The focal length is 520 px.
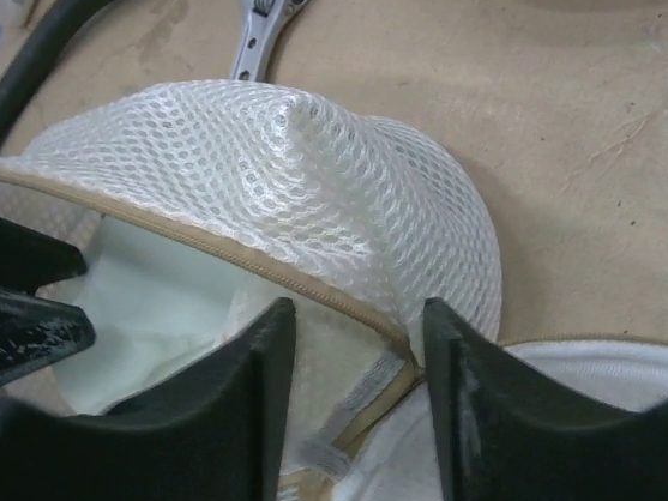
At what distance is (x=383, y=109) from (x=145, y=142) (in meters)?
0.128

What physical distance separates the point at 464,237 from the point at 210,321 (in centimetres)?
9.0

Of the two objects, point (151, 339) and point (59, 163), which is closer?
point (59, 163)

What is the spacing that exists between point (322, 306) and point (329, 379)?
23 millimetres

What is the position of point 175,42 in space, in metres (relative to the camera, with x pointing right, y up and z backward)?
(-0.109, 0.144, -0.366)

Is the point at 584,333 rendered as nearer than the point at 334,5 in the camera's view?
Yes

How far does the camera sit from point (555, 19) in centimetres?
20.9

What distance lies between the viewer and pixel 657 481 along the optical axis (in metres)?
0.033

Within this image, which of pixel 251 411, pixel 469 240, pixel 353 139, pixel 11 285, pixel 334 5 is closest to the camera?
pixel 251 411

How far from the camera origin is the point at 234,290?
172 mm

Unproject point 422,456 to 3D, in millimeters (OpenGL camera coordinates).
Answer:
(33, -76, -189)

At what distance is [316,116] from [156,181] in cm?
4.8

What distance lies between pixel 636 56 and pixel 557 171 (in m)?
0.051

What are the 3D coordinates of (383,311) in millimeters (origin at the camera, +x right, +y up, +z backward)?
(13, -16, -140)

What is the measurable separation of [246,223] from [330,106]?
4.2 centimetres

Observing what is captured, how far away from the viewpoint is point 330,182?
0.460 ft

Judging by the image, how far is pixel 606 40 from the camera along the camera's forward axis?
19.5cm

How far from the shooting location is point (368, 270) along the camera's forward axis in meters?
0.141

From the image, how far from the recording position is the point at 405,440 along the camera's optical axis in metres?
0.191

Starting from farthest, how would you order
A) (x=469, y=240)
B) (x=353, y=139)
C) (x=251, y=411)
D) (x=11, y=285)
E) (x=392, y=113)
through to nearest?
(x=392, y=113) → (x=11, y=285) → (x=469, y=240) → (x=353, y=139) → (x=251, y=411)

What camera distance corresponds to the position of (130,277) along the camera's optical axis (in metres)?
0.202

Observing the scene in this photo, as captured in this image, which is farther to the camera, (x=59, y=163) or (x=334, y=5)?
(x=334, y=5)

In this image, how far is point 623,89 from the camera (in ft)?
0.618
